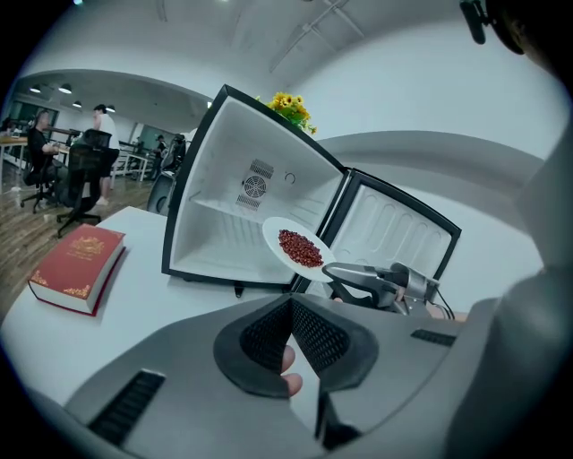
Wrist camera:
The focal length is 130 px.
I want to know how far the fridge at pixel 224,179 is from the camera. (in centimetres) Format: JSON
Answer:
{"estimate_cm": 44.1}
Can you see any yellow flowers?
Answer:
Yes, near the top centre.
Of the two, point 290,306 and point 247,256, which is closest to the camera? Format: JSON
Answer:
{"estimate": "point 290,306"}
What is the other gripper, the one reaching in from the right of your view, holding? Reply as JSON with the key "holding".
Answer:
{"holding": "white plate of small reddish-brown beans"}
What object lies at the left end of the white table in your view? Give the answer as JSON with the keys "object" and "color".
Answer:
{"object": "thick book", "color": "red"}
